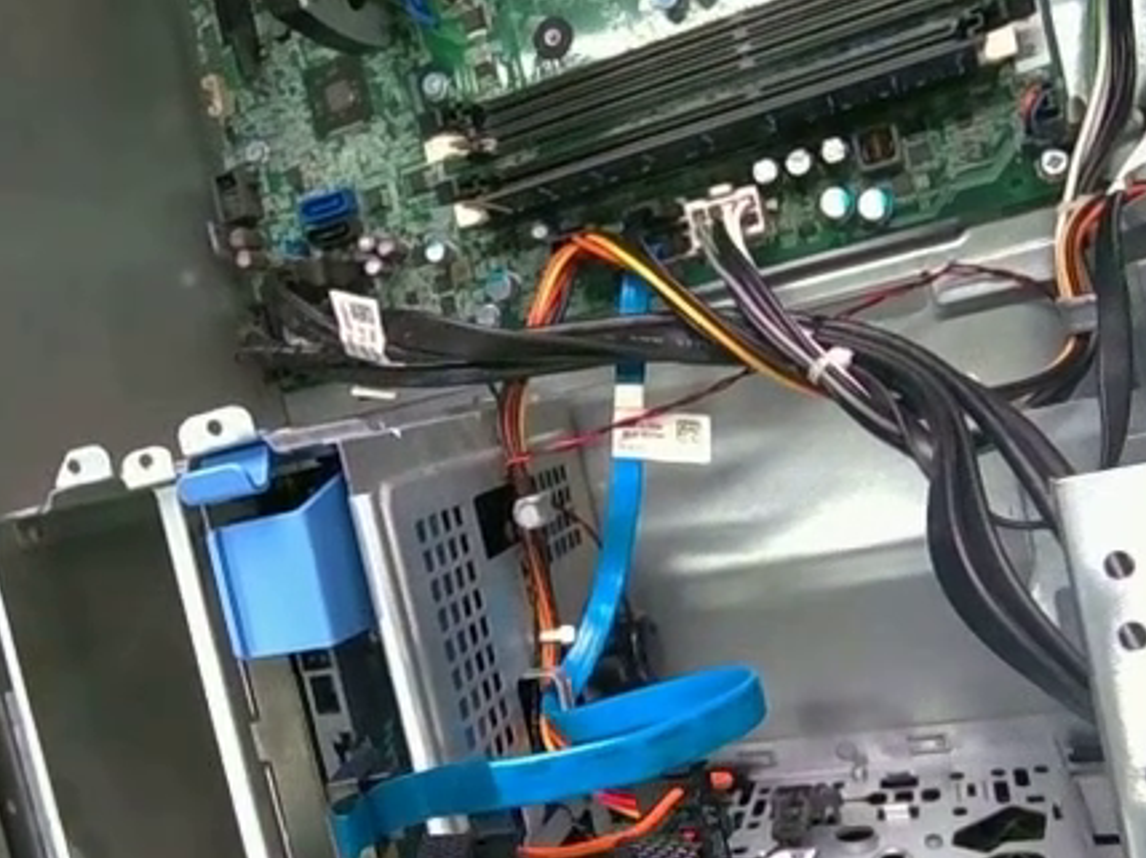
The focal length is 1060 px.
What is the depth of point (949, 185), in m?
0.274
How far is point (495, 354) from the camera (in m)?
0.259
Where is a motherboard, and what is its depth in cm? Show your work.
Position in the image: (490, 36)
Endpoints: (201, 73), (1059, 73)
Span in pixels = 1059 − 201 = 858 px
Physical span ≈ 25.6 cm
Distance from the camera = focal length × physical span ÷ span in pixels = 1060 × 25.6 ÷ 858 = 31.6 cm
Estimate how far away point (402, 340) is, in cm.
26.3
